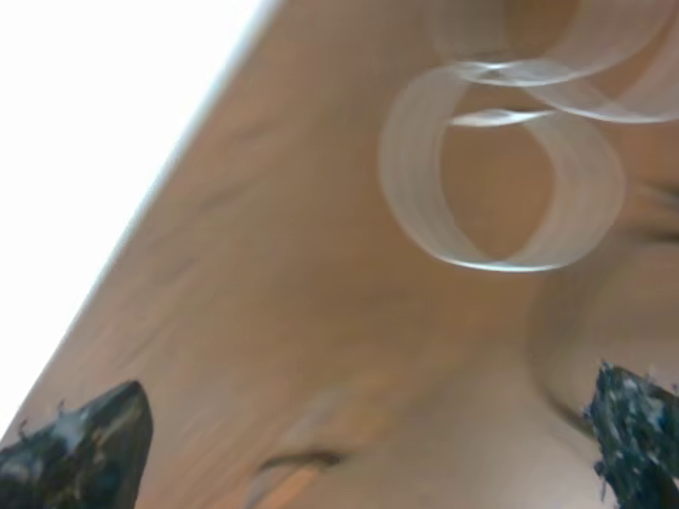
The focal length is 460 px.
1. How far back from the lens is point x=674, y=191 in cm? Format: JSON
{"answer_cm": 25}
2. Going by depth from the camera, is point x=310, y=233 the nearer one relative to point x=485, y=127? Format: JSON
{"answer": false}
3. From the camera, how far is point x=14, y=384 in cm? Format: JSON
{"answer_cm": 62}
